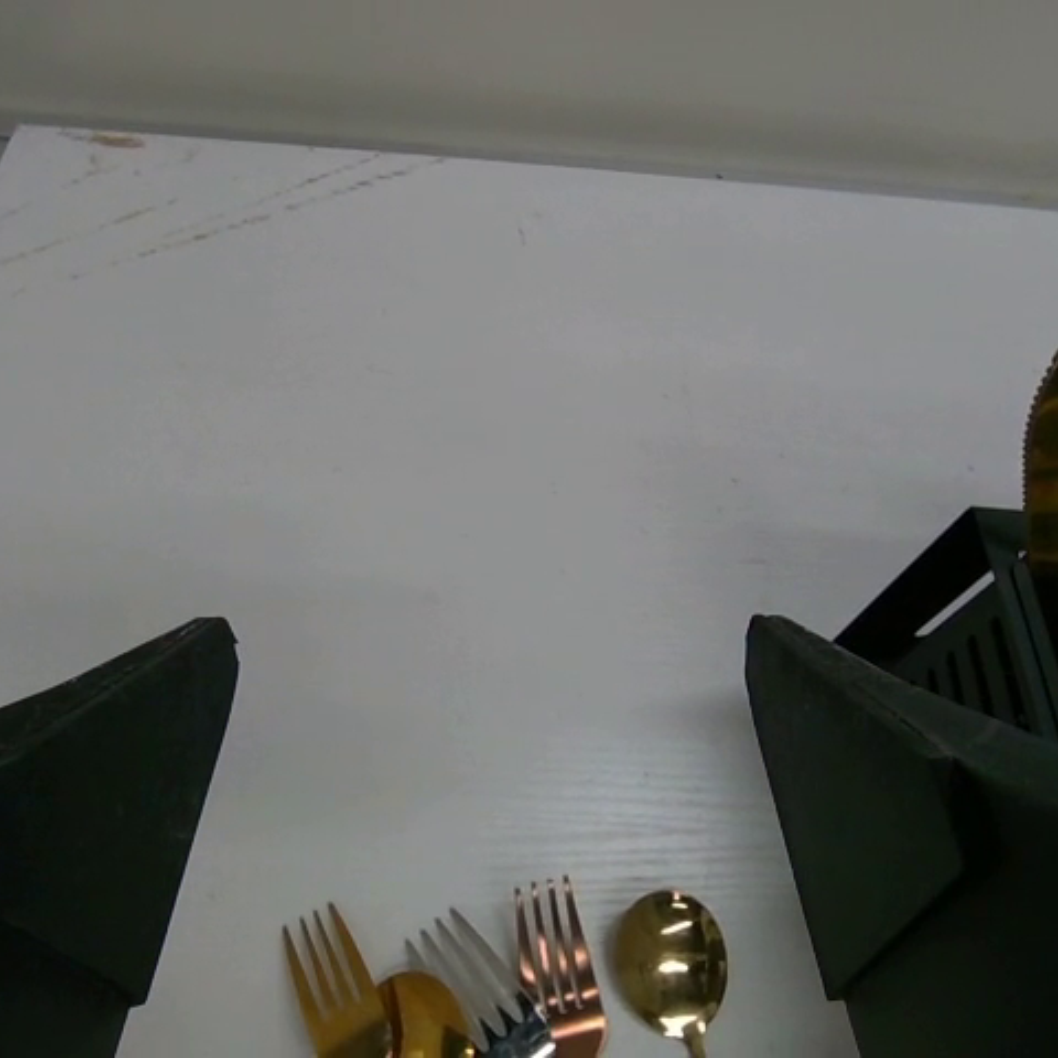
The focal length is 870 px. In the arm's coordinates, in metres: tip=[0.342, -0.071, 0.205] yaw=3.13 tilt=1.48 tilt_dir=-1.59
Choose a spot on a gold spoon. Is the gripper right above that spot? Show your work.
Gold spoon: pixel (671, 948)
Where the gripper would land: (444, 880)
Error right in the image ≈ 0.076 m
Error up in the image ≈ -0.024 m
Image right, in the arm's axes = (cos(yaw), sin(yaw)) = (cos(3.13), sin(3.13)) = (-1.000, 0.012)
Image up, in the arm's axes = (-sin(yaw), cos(yaw)) = (-0.012, -1.000)
Move = error right × image right + error up × image up = 0.076 × (-1.000, 0.012) + (-0.024) × (-0.012, -1.000) = (-0.076, 0.025) m
Goal = tip + move = (0.342, -0.071) + (-0.076, 0.025) = (0.266, -0.046) m
Distance to move = √((-0.076)² + 0.025²) = 0.080 m
Lined up (within 0.02 m)? 0.080 ≥ 0.02, so no
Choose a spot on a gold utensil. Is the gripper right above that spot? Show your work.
Gold utensil: pixel (347, 1023)
Where the gripper would land: (444, 880)
Error right in the image ≈ -0.029 m
Error up in the image ≈ -0.046 m
Image right, in the arm's axes = (cos(yaw), sin(yaw)) = (cos(3.13), sin(3.13)) = (-1.000, 0.012)
Image up, in the arm's axes = (-sin(yaw), cos(yaw)) = (-0.012, -1.000)
Move = error right × image right + error up × image up = -0.029 × (-1.000, 0.012) + (-0.046) × (-0.012, -1.000) = (0.030, 0.046) m
Goal = tip + move = (0.342, -0.071) + (0.030, 0.046) = (0.372, -0.025) m
Distance to move = √(0.030² + 0.046²) = 0.055 m
Lined up (within 0.02 m)? 0.055 ≥ 0.02, so no
